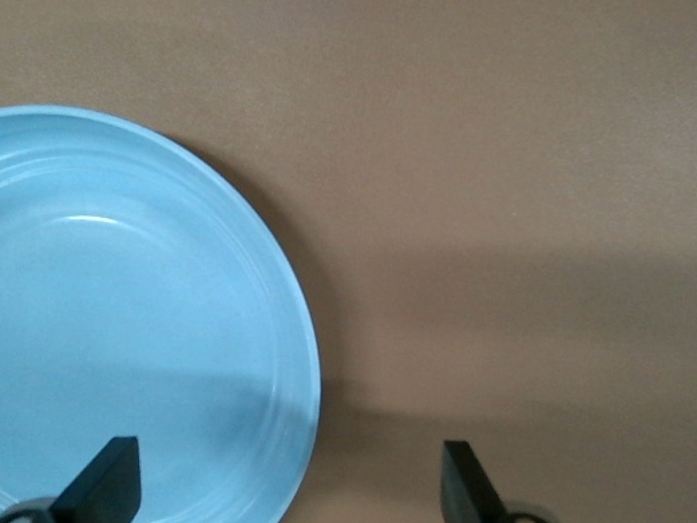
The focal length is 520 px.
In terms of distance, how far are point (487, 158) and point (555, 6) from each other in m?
0.058

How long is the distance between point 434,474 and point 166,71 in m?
0.192

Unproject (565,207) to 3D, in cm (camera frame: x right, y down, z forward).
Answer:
(8.1, -2.0, 19.6)

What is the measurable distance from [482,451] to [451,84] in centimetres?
14.4

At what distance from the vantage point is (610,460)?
0.684ft

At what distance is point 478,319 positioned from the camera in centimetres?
20.3

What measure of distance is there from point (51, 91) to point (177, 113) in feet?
0.171

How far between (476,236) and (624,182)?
57 mm

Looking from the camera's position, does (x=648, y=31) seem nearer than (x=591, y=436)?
Yes

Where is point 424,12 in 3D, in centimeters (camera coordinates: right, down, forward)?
(2.8, -9.1, 18.9)

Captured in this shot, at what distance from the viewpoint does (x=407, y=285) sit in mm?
203

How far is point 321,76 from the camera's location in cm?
19.4

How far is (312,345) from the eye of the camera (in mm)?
179

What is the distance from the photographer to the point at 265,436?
0.659 ft

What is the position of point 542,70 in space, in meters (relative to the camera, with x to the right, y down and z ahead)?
(0.070, -0.069, 0.190)

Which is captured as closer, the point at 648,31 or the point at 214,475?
the point at 648,31

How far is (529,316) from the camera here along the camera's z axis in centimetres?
20.2

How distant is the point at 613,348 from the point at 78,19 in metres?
0.243

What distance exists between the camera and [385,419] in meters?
0.210

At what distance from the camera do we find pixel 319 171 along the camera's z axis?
198 mm
